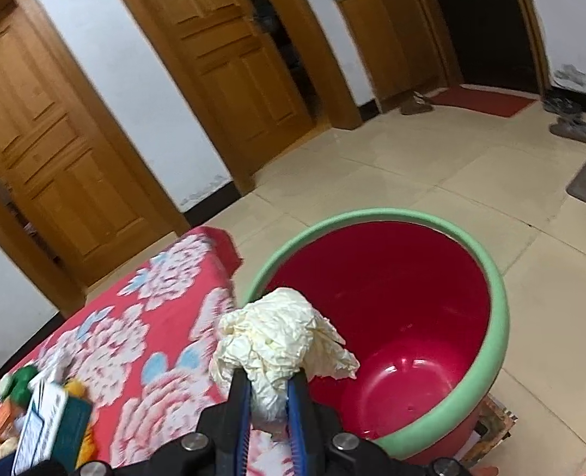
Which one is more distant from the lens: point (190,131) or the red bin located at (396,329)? point (190,131)
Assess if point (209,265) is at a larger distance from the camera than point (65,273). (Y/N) N
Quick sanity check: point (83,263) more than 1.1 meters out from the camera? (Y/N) Y
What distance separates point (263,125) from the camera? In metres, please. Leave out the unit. 2.26
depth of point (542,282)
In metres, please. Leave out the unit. 0.75
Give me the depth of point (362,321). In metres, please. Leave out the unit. 0.42
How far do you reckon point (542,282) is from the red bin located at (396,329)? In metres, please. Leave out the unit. 0.65
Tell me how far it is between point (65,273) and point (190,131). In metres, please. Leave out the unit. 1.29
